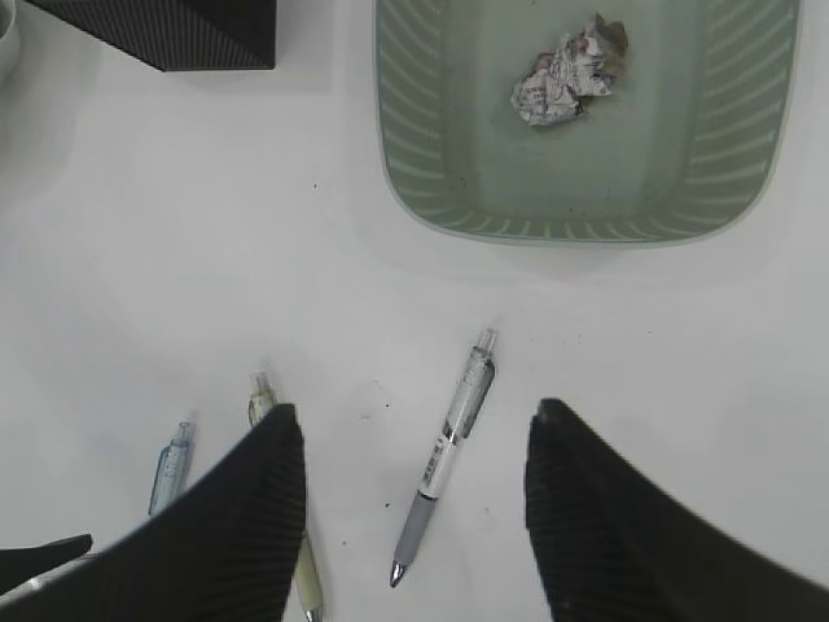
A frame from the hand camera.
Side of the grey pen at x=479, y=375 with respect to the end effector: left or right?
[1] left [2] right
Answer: 2
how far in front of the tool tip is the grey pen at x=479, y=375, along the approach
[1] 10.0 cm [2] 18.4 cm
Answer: 2
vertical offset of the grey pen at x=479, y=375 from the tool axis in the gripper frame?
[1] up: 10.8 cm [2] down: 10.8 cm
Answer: 2
